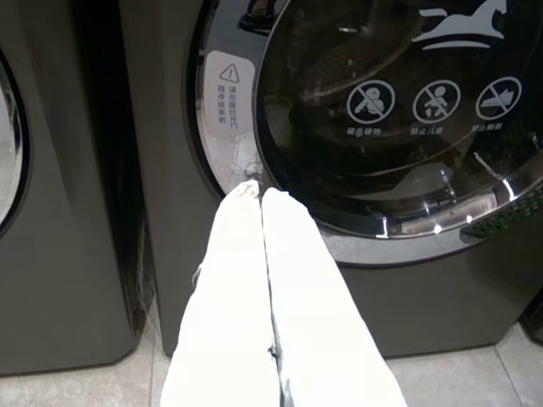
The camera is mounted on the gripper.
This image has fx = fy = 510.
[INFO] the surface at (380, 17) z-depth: 0.538 m
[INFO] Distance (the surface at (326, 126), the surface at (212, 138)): 0.134 m
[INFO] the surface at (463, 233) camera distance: 0.745 m
